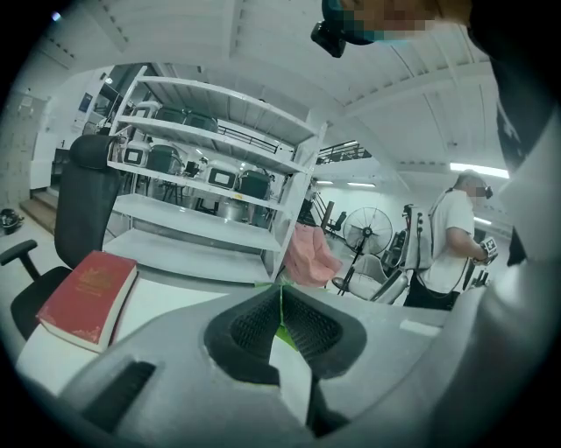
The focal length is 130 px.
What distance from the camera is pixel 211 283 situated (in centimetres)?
130.7

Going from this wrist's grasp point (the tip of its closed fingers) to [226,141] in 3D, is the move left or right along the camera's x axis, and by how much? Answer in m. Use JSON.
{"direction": "left", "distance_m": 0.443}

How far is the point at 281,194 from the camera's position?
178.7 cm

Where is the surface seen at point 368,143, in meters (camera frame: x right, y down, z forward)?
(1.687, -1.493, 2.056)

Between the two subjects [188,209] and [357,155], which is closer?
[188,209]

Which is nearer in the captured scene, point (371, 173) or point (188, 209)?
point (188, 209)

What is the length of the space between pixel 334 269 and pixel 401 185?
4.121 meters

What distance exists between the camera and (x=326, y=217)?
4.467 metres

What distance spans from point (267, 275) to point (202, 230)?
93.1 centimetres

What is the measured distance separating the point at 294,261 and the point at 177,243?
1.515 meters

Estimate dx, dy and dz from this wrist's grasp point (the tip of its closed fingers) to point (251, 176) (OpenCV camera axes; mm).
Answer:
(-285, -475, 1075)

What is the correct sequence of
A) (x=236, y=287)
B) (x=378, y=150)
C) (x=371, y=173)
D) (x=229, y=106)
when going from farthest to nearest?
(x=371, y=173) → (x=378, y=150) → (x=236, y=287) → (x=229, y=106)

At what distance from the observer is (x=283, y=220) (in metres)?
1.653

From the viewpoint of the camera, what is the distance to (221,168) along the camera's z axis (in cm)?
110.1

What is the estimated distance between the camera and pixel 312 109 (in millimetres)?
1649

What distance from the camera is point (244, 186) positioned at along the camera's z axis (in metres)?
1.186

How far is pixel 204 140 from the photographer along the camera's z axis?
108.1 cm

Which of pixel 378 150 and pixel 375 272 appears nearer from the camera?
pixel 375 272

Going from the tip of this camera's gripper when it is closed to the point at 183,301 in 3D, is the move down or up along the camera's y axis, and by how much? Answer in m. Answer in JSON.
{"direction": "down", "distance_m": 0.169}

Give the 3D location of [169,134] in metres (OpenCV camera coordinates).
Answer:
(-1.182, -0.929, 1.003)

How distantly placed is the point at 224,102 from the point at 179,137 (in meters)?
0.643

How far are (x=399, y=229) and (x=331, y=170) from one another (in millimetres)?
3269

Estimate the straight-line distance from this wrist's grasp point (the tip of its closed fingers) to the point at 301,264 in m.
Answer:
1.359

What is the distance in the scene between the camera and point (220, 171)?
3.609 feet

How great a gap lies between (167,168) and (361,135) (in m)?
2.913

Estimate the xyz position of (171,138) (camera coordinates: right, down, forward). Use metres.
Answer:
(-1.282, -0.971, 1.132)

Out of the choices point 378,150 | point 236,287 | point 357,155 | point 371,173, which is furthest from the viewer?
point 357,155
